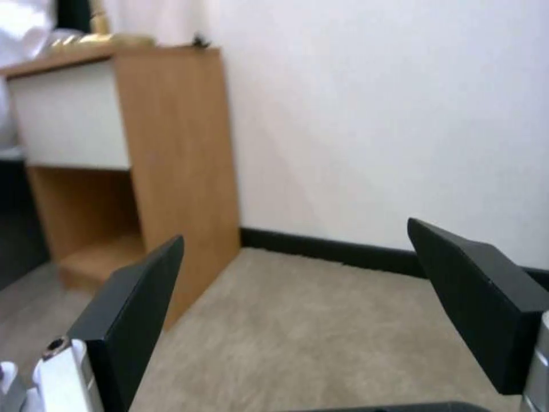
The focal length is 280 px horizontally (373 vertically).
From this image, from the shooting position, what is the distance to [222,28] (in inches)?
28.49

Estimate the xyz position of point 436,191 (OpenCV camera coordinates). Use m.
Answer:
(0.349, -0.020, 0.607)

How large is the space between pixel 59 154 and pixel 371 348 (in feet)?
2.322

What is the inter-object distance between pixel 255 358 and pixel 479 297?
0.488 meters

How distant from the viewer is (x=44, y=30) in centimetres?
77.0

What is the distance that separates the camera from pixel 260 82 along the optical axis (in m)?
0.718

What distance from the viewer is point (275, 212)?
802 mm

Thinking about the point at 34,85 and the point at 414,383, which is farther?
the point at 34,85

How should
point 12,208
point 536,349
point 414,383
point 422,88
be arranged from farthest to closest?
1. point 12,208
2. point 422,88
3. point 414,383
4. point 536,349

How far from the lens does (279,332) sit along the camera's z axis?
570mm

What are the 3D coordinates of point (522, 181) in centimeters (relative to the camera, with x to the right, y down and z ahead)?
(47.5, -3.2, 53.6)

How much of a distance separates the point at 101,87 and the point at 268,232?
488mm

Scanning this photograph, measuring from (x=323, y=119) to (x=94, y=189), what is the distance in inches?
26.44

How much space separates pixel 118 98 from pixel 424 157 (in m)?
0.605

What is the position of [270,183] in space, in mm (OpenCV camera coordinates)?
(-11, -41, 782)

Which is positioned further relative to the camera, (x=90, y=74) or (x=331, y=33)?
(x=331, y=33)

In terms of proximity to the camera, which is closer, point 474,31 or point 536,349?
point 536,349

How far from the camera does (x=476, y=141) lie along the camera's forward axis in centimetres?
55.2

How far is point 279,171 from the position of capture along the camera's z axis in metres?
0.763

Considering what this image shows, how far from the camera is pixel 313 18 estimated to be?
0.622 metres

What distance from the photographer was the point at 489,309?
3.26 inches

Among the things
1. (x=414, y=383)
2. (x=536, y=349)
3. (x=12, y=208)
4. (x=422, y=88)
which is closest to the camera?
(x=536, y=349)

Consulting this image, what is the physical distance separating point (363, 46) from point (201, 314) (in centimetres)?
56.6
